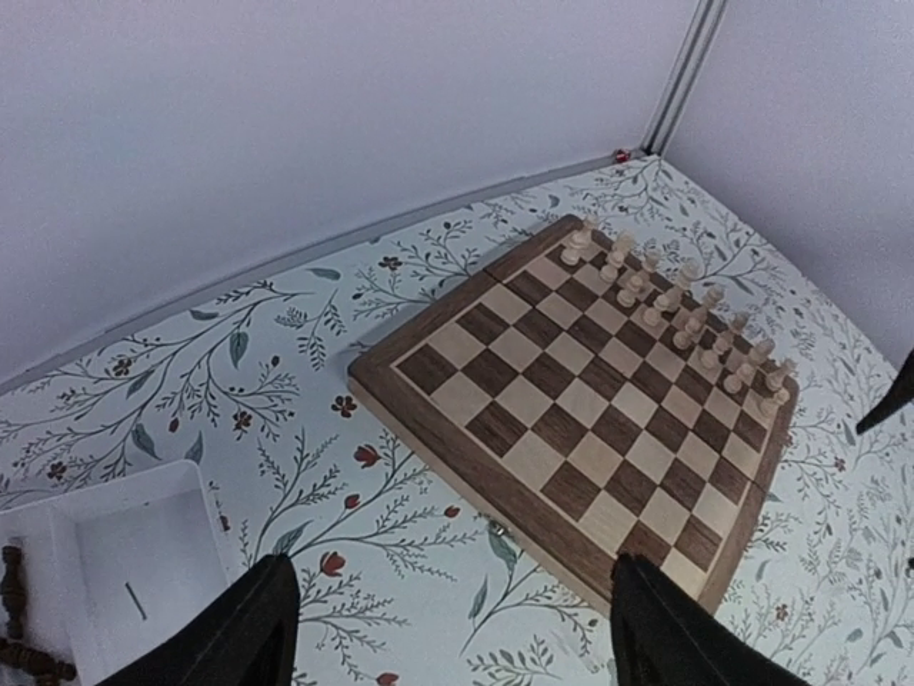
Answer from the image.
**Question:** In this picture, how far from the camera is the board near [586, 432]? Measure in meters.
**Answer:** 0.311 metres

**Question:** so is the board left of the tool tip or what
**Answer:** nope

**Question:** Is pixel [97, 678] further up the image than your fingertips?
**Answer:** nope

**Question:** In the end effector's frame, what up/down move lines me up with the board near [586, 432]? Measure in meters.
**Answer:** down by 0.104 metres

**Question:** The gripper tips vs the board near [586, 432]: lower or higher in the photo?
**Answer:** lower

